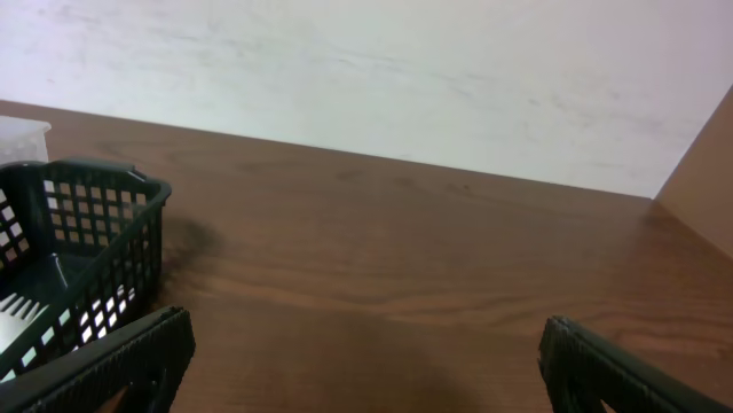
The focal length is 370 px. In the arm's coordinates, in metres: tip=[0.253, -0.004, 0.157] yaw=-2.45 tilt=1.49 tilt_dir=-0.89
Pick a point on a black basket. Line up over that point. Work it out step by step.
Black basket: at (79, 248)
Where the gripper would land: below the image
Gap right in the image ≈ -0.235 m
Gap up in the image ≈ 0.192 m
Image right, in the arm's axes = (cos(yaw), sin(yaw)) = (cos(-2.45), sin(-2.45)) = (-0.770, -0.638)
Image up, in the arm's axes = (-sin(yaw), cos(yaw)) = (0.638, -0.770)
Move = gap right × image right + gap up × image up = -0.235 × (-0.770, -0.638) + 0.192 × (0.638, -0.770) = (0.303, 0.002) m
New position = tip + move = (0.253, -0.004) + (0.303, 0.002) = (0.556, -0.002) m
Length of the move = √(0.303² + 0.002²) = 0.303 m
Lined up to begin with (within 0.02 m)? 0.303 ≥ 0.02, so no
